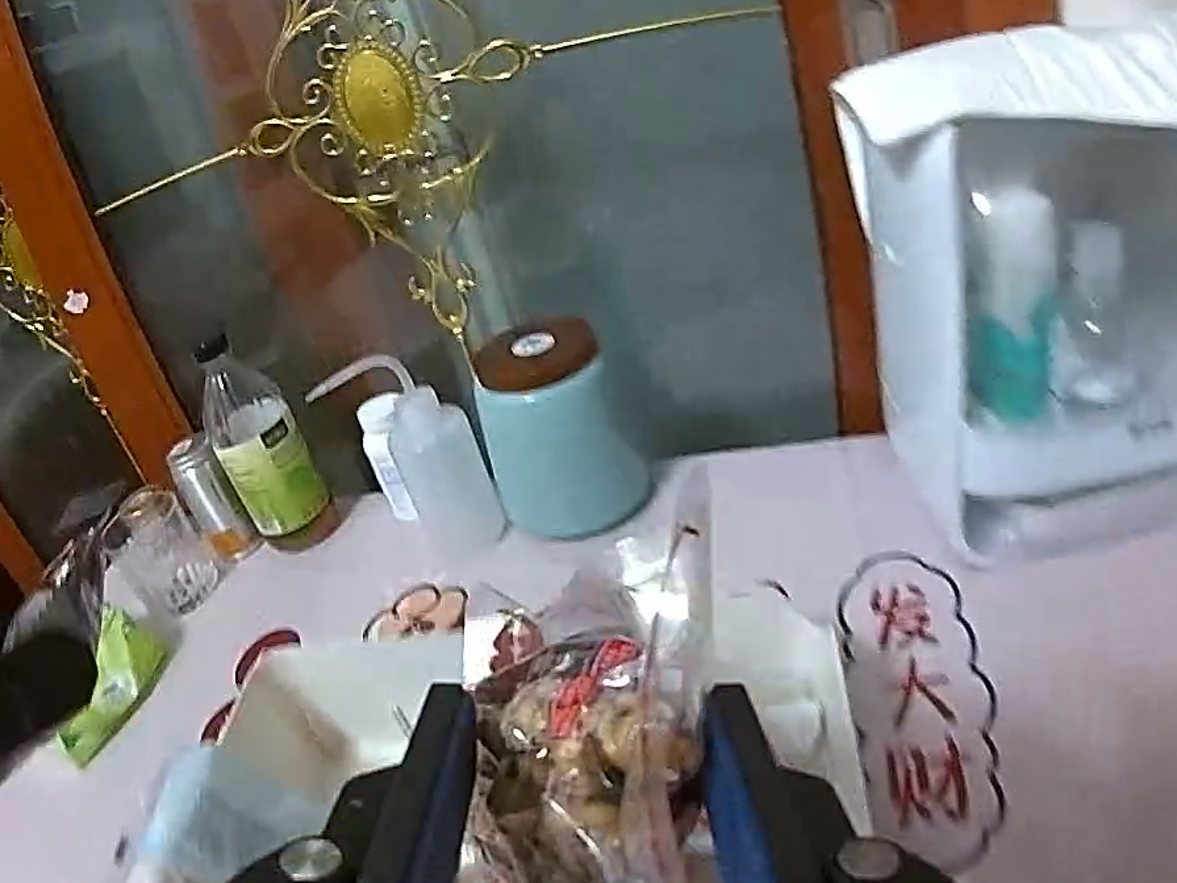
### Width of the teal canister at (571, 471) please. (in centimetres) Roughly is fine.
10 cm wide.

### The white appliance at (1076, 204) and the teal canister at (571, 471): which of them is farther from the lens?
Farther: the teal canister

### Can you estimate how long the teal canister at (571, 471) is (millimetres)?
I'd put the teal canister at (571, 471) at 155 mm.

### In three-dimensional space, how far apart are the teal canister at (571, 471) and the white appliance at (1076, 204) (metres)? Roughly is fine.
They're about 0.36 m apart.

